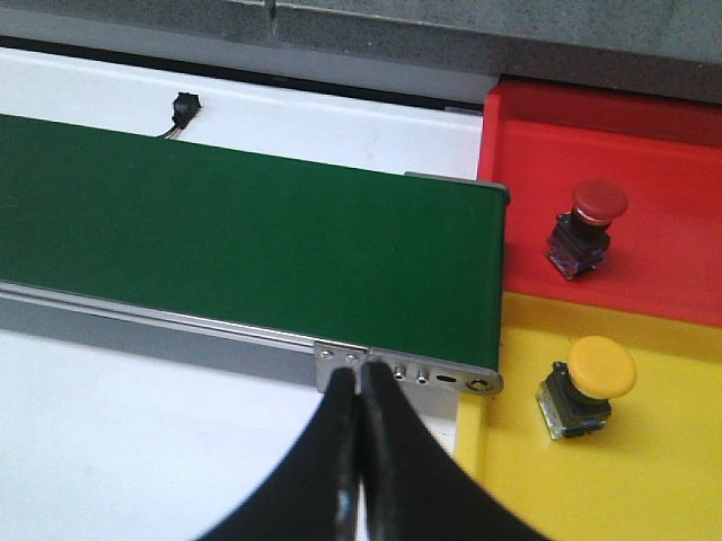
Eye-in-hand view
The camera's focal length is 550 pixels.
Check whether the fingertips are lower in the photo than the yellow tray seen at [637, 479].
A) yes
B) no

B)

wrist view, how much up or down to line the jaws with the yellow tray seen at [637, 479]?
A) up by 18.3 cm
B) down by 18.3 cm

B)

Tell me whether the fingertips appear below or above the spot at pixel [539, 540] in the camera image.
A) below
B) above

B)

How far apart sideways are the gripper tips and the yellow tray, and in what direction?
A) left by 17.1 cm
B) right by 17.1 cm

B)

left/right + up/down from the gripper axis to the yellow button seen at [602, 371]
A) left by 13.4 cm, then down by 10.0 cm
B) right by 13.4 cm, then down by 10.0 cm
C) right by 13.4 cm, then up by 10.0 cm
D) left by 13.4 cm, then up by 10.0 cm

B)

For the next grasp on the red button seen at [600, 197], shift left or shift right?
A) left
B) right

B)

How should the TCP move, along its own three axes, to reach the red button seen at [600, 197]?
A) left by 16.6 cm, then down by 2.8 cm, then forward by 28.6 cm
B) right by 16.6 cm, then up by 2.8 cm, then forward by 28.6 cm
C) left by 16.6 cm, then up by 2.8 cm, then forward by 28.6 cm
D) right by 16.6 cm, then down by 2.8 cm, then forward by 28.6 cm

D)

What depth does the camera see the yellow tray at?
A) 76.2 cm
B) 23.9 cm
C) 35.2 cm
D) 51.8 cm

C)

